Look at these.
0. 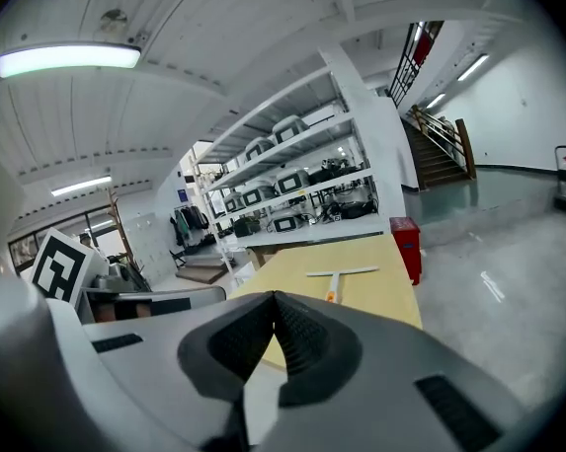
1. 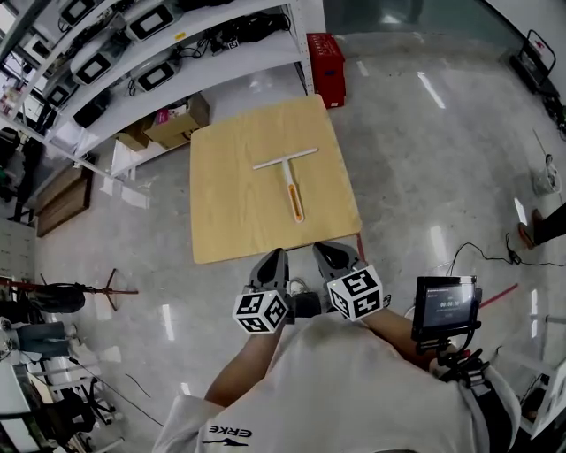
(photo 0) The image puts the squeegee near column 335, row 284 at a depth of 39 cm.
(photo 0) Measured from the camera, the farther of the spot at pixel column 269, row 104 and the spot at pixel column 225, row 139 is the spot at pixel column 225, row 139.
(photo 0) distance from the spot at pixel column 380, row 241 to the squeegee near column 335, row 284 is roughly 33 cm
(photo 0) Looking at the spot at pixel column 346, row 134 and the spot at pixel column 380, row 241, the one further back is the spot at pixel column 346, row 134.
